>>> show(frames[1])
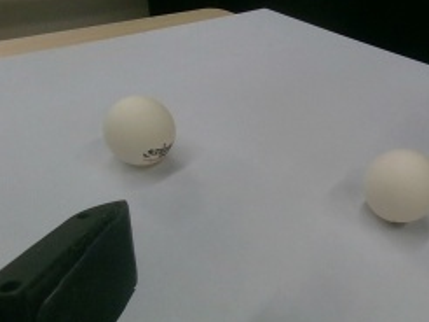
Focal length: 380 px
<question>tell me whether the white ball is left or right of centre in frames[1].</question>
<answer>left</answer>
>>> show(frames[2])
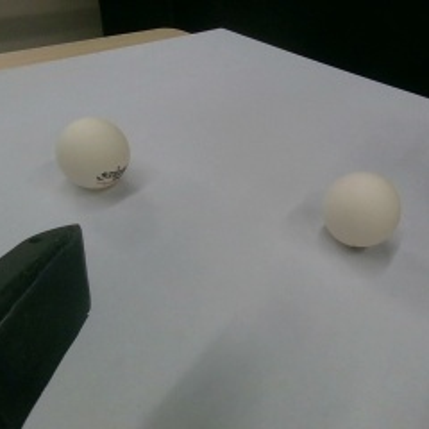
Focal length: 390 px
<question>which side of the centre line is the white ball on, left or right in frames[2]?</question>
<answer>left</answer>
